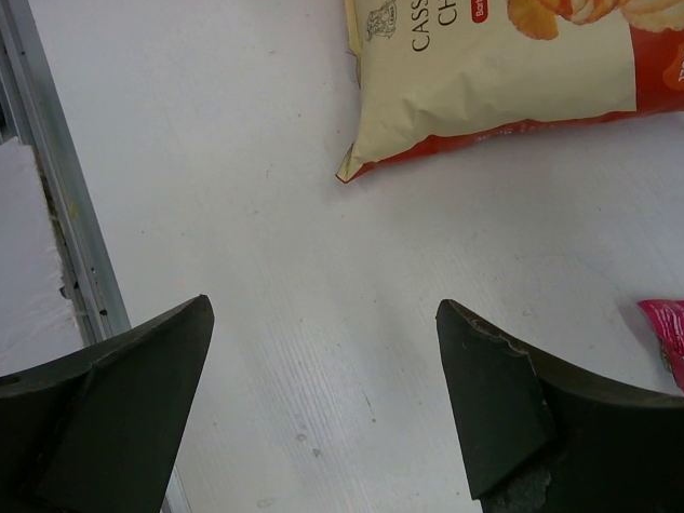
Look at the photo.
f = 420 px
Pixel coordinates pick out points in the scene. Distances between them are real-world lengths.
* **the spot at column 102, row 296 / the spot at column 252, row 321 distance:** 5.5 in
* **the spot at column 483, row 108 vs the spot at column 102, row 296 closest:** The spot at column 483, row 108
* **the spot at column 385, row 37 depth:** 10.8 in
